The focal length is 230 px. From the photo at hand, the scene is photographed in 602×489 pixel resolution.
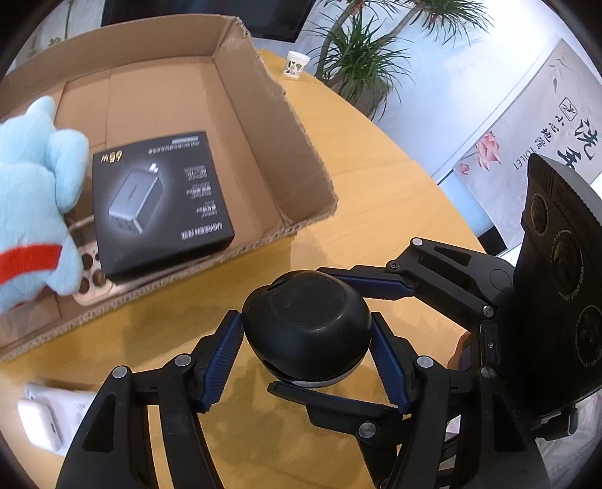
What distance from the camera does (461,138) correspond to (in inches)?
50.28

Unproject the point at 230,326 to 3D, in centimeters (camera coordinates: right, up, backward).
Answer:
(-3.4, -3.8, -9.9)

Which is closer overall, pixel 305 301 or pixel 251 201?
pixel 305 301

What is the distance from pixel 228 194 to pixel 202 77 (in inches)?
7.71

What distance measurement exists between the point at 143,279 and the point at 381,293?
184 millimetres

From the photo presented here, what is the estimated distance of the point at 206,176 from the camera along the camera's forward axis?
0.172 m

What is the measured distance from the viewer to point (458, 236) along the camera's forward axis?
463 millimetres

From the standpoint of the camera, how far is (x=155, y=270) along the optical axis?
16.0cm

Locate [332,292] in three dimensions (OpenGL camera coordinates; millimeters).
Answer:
(14, -21, -104)

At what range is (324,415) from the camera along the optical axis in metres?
0.075

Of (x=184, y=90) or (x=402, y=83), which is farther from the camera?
(x=402, y=83)

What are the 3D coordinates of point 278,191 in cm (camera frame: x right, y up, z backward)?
(-2.7, 6.0, -25.1)

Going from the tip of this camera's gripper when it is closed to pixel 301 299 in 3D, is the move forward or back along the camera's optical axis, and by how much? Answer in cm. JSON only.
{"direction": "back", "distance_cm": 2.8}

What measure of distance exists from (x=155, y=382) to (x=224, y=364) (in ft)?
0.103

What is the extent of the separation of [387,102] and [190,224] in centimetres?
182.7

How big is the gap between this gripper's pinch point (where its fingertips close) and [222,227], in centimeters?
8.8

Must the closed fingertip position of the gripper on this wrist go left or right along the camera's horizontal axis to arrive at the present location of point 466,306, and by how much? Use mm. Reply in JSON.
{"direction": "right", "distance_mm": 76}

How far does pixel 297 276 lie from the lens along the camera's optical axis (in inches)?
4.52

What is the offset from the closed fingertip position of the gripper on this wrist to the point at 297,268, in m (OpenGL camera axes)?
(-0.005, 0.011, -0.116)

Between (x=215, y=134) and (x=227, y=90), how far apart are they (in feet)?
0.275

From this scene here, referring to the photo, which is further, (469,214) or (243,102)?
(469,214)

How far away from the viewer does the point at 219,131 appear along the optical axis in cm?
23.7

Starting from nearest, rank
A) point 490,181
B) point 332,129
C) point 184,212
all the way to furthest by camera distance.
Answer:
point 184,212 < point 332,129 < point 490,181

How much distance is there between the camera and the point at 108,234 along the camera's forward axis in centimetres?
12.2

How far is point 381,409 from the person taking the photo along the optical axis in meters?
0.068

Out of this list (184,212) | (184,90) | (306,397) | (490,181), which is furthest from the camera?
(490,181)

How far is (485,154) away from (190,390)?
1891 mm
